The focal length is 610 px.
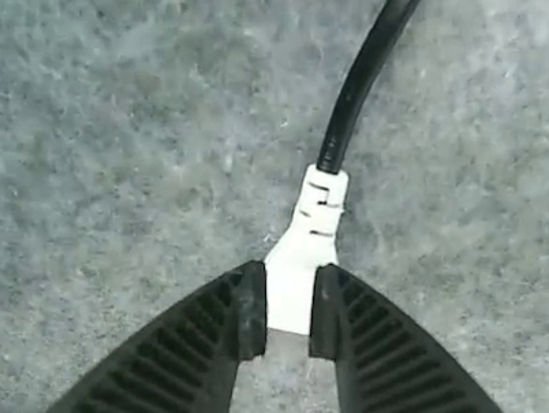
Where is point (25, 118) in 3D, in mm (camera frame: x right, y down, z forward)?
(-53, -19, 136)

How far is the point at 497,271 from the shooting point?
0.15 m

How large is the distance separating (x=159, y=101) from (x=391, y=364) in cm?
7.2

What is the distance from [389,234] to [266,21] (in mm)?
56

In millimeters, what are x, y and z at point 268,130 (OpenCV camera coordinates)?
(-1, -16, 133)

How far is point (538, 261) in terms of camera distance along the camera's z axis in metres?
0.14

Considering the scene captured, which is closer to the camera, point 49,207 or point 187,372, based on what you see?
point 187,372

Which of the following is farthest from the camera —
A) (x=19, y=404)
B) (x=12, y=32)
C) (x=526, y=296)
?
(x=19, y=404)

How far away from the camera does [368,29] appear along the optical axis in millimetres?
121

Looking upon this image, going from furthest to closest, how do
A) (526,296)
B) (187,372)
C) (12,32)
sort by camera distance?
(526,296)
(12,32)
(187,372)

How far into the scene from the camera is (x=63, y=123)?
0.445 feet

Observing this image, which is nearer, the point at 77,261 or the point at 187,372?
the point at 187,372

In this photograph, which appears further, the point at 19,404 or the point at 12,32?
the point at 19,404

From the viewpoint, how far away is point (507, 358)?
158 mm

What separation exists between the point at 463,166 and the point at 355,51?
3.5 centimetres

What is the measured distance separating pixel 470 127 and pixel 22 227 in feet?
0.34

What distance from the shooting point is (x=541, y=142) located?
0.13m

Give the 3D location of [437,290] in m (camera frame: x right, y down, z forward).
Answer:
(0.040, 0.021, 0.149)

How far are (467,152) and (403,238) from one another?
2.5cm

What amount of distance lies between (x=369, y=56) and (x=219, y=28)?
31 millimetres

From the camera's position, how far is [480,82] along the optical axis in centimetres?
12.4

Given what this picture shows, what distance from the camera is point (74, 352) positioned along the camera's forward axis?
166 millimetres

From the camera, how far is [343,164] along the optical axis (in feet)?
0.44
